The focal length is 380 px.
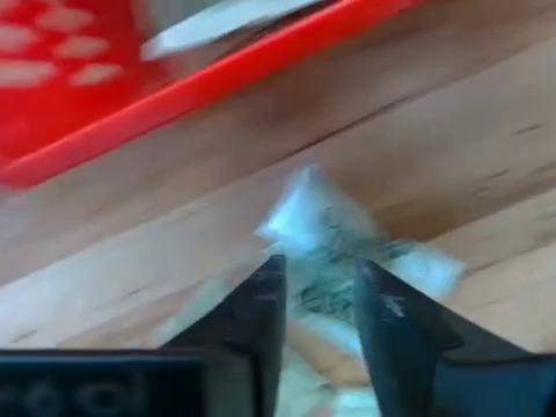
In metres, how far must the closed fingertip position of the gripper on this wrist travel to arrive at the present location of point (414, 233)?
0.04

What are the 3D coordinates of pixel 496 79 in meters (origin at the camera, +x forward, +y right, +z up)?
(0.110, 0.066, 0.039)

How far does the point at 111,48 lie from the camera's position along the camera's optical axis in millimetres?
101

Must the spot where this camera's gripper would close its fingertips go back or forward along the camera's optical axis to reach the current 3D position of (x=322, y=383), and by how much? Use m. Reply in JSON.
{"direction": "forward", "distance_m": 0.028}

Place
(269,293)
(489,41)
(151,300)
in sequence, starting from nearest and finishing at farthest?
(269,293) < (489,41) < (151,300)

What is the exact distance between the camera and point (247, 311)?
7.2cm

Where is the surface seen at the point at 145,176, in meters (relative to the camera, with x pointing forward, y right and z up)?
(0.119, -0.041, 0.010)

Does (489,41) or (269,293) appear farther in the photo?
(489,41)

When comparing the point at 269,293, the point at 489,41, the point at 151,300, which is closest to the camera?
the point at 269,293

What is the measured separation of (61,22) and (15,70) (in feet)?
0.08

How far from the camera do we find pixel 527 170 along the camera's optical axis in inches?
4.61

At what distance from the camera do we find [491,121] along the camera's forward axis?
0.11 metres

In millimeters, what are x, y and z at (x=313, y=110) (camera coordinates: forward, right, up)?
(113, 11, 30)

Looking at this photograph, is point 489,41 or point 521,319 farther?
point 521,319

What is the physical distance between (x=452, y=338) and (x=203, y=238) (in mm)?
83

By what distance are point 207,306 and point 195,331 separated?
0.224 ft

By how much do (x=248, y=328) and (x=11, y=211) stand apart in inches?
3.97

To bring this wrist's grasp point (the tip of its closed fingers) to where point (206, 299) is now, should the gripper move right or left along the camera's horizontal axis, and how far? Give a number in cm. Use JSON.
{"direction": "left", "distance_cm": 3.8}

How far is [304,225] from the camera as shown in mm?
119

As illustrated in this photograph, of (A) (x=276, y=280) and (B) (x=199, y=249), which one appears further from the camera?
(B) (x=199, y=249)

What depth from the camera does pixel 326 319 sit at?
12.5 centimetres

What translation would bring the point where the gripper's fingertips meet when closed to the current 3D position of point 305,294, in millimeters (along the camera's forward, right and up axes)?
(14, -5, -8)

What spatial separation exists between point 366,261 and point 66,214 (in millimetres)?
96

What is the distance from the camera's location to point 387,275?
9.3 cm

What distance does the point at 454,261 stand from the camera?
0.409ft

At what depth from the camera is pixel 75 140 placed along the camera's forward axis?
60mm
